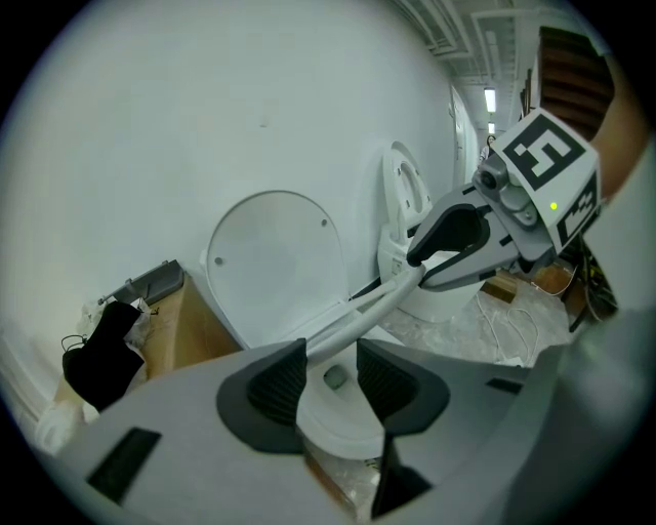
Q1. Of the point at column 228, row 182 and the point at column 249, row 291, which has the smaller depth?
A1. point at column 249, row 291

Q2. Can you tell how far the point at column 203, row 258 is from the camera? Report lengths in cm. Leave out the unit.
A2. 28.7

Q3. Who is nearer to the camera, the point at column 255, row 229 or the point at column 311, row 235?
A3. point at column 255, row 229

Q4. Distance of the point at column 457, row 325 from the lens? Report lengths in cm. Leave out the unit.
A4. 77.0

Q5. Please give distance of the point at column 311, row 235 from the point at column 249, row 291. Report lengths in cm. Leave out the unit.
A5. 21.1

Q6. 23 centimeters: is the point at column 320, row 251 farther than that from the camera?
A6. Yes

